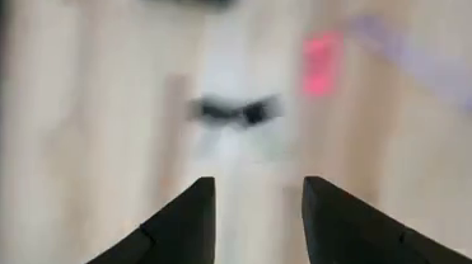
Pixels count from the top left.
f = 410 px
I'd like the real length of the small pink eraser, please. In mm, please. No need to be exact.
54 millimeters
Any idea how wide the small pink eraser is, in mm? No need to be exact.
27 millimeters
